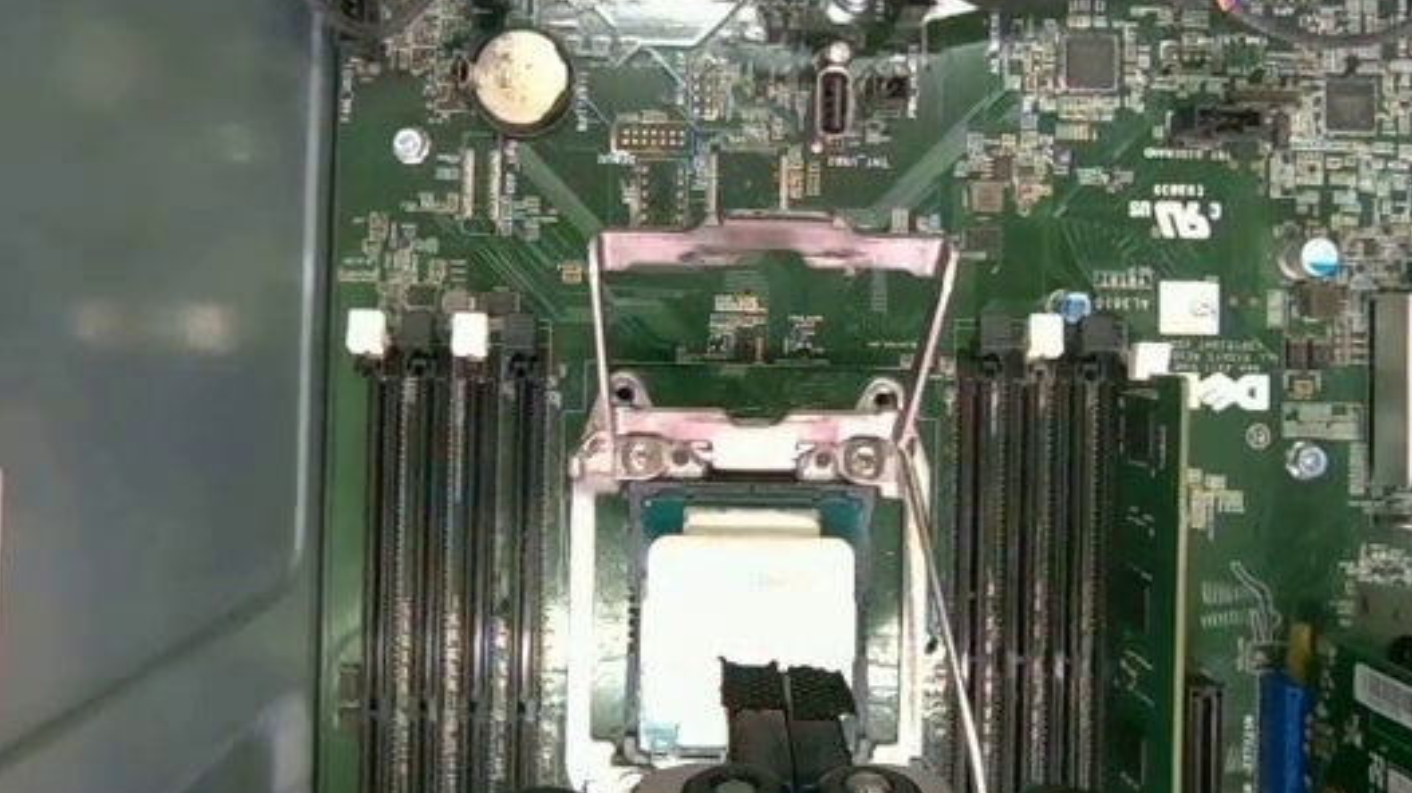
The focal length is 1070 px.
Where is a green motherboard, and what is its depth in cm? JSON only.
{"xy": [1145, 212], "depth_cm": 23.4}
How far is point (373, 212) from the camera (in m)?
0.23
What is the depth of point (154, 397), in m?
0.16
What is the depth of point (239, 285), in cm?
19.1
